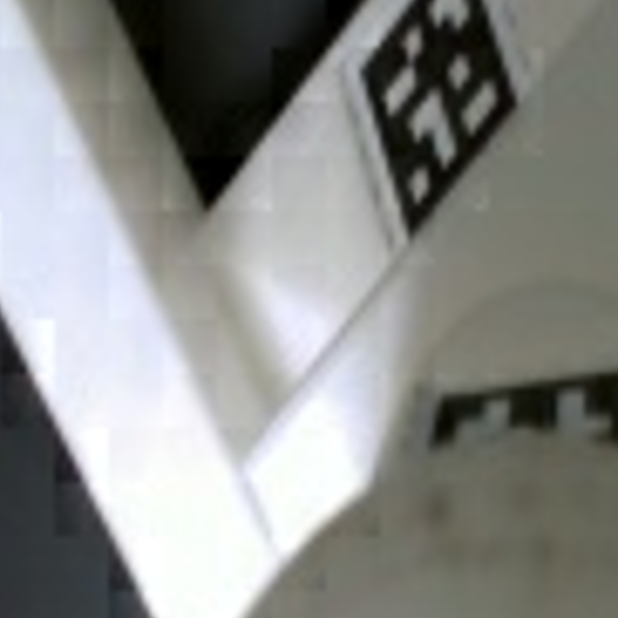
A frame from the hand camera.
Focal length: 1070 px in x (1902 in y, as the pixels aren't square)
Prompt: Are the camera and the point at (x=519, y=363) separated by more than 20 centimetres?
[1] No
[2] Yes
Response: 1

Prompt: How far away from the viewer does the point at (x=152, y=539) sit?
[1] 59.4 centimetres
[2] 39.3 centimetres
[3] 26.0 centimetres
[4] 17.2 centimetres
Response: 4

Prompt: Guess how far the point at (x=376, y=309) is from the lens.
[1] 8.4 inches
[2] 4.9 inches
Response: 2

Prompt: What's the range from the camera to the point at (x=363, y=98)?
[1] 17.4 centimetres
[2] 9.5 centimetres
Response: 1

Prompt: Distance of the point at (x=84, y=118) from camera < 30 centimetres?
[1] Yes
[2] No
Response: 1

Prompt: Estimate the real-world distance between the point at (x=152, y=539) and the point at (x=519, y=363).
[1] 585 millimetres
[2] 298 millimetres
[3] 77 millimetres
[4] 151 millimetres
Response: 3

